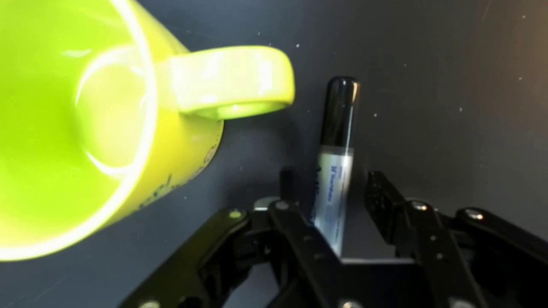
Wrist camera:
Please identify which of the black marker at x=338, y=118 and the yellow mug at x=182, y=139 is nearest the camera.
a) the black marker b) the yellow mug
b) the yellow mug

Please tell me the depth of the point at x=229, y=103 as seen from the camera.
a) 9.4 centimetres b) 43.8 centimetres c) 20.3 centimetres d) 94.6 centimetres
a) 9.4 centimetres

How much farther from the camera is the point at x=76, y=80 than the point at x=297, y=241?
a) 2.9 centimetres b) 13.9 centimetres c) 6.4 centimetres d) 1.3 centimetres
c) 6.4 centimetres

Between the point at x=427, y=212 and the point at x=308, y=218, what's closest to the camera?
a) the point at x=308, y=218 b) the point at x=427, y=212
b) the point at x=427, y=212

